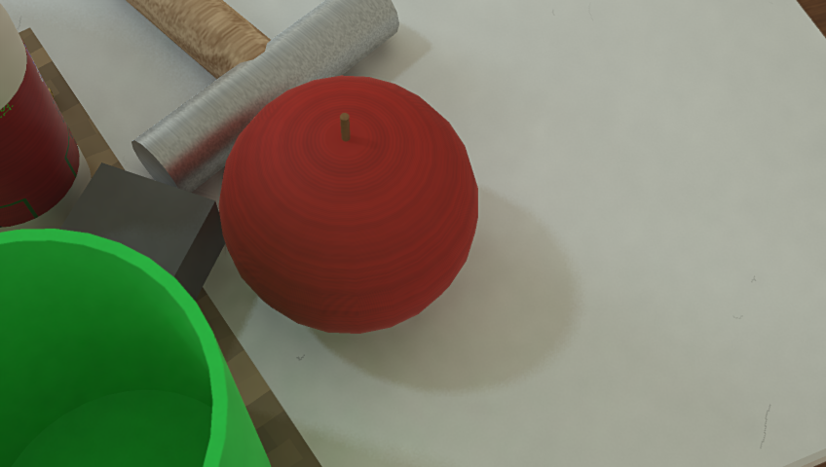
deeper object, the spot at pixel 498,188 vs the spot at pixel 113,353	the spot at pixel 498,188
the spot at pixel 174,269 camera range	28.7 centimeters
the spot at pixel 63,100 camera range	35.0 centimeters
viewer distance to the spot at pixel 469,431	29.2 centimeters
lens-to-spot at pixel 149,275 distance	19.8 centimeters
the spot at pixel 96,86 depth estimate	35.4 centimeters
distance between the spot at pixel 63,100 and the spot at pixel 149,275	18.1 centimeters
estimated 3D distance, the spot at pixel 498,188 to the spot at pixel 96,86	16.2 centimeters
